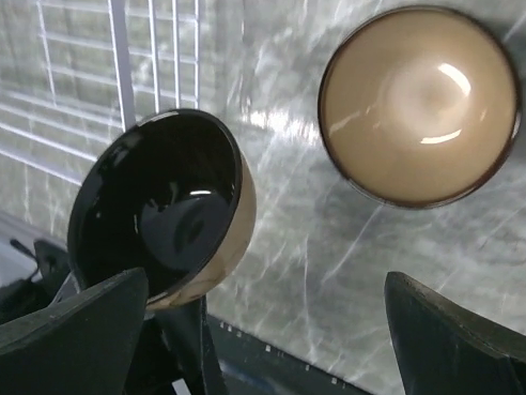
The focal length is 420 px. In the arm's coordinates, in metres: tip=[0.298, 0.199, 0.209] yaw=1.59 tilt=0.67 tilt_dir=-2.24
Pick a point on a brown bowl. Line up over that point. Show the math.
Brown bowl: pixel (418, 94)
Spot straight below the gripper: (406, 155)
Gap right in the image ≈ -0.001 m
Gap up in the image ≈ 0.037 m
Image right, in the arm's axes = (cos(yaw), sin(yaw)) = (cos(1.59), sin(1.59)) = (-0.019, 1.000)
Image up, in the arm's axes = (-sin(yaw), cos(yaw)) = (-1.000, -0.019)
Move = gap right * image right + gap up * image up = -0.001 * (-0.019, 1.000) + 0.037 * (-1.000, -0.019) = (-0.037, -0.002) m
New position = tip + move = (0.298, 0.199) + (-0.037, -0.002) = (0.261, 0.197) m
Distance to move = sqrt((-0.037)^2 + (-0.002)^2) = 0.037 m
Lined up before the move (within 0.02 m)? 0.037 >= 0.02, so no
